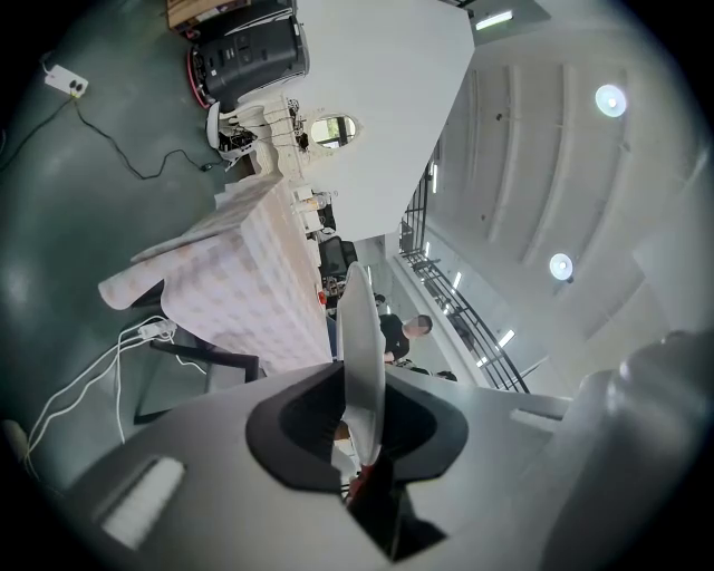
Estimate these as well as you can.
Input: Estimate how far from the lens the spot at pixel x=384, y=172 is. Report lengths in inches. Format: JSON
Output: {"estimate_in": 84.0}
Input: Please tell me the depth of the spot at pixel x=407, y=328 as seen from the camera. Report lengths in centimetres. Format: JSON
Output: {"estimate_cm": 150.4}
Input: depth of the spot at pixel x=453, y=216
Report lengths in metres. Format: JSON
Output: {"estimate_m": 5.762}
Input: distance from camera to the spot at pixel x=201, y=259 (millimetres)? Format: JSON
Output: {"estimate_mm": 249}
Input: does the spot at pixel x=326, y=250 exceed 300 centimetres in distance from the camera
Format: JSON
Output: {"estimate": false}
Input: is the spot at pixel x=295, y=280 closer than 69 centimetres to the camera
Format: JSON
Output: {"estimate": true}
